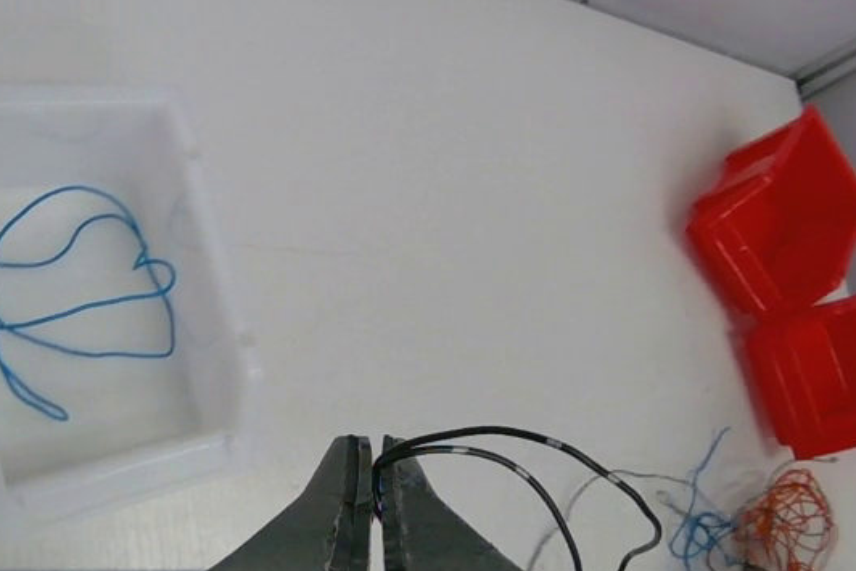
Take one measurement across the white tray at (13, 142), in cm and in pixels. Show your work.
True span ≈ 17.8 cm
Edges: (30, 88), (133, 498)
Apparent span = √((133 - 30)² + (498 - 88)²) = 423 px
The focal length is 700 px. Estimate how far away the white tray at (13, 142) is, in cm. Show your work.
Depth = focal length · true span / apparent span = 700 · 17.8 / 423 = 29.5 cm
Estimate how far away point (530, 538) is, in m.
0.463
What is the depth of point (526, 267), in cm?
51.4
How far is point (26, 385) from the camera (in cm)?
32.9
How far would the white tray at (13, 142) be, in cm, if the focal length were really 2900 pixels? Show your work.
Depth = focal length · true span / apparent span = 2900 · 17.8 / 423 = 122.0 cm
